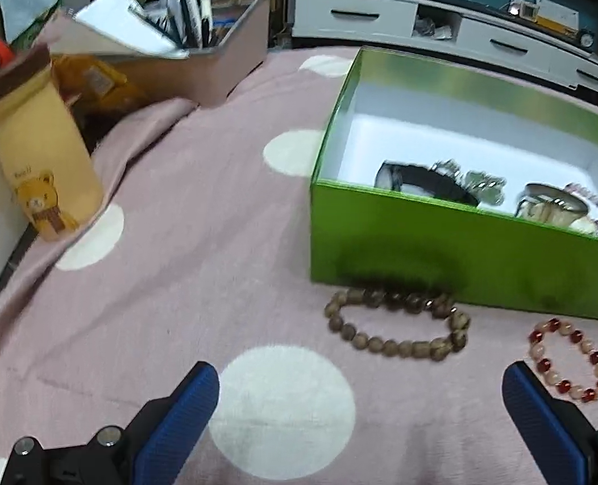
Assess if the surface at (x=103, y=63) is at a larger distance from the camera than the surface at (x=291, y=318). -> yes
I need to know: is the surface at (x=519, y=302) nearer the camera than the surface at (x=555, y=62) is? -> yes
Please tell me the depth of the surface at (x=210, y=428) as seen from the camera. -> approx. 14.7 centimetres
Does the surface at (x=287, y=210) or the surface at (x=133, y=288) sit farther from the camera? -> the surface at (x=287, y=210)
